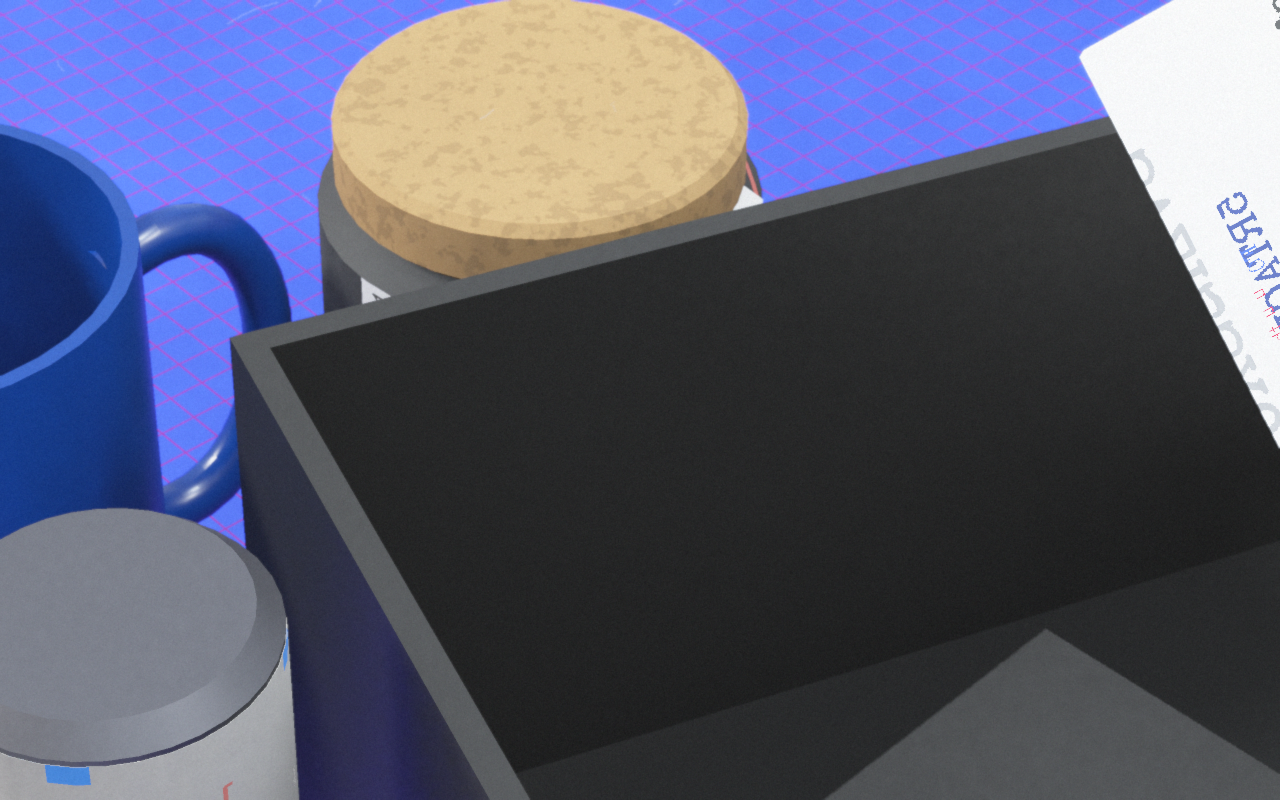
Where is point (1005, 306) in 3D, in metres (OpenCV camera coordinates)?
(0.068, -0.017, 0.625)

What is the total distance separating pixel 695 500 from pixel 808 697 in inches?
2.44

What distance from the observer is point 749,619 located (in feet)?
2.125

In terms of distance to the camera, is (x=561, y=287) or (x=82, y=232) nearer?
(x=561, y=287)

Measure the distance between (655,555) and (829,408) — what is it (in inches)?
1.66

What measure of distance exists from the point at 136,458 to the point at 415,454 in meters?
0.055

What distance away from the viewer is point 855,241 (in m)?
0.599

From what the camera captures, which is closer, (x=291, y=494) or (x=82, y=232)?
(x=291, y=494)

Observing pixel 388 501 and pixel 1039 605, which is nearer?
pixel 388 501

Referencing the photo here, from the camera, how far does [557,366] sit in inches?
23.13

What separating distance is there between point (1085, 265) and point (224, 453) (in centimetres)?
17.3

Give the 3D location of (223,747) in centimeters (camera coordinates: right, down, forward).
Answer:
(-5.9, 4.9, 47.9)

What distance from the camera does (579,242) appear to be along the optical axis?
0.610 m

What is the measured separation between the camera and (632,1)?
0.863m

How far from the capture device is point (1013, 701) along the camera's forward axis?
2.062 feet

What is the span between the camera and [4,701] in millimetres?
473

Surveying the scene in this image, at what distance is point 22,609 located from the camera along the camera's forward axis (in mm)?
488

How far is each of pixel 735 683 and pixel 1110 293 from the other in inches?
4.13

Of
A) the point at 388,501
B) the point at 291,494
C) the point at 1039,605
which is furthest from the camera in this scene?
the point at 1039,605

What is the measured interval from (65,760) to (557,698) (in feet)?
0.592

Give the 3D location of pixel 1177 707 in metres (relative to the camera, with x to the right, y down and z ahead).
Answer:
(0.105, 0.060, 0.663)

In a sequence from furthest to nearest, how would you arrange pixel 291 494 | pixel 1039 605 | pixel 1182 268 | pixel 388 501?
pixel 1039 605
pixel 1182 268
pixel 388 501
pixel 291 494

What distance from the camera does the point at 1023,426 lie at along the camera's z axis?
647 millimetres
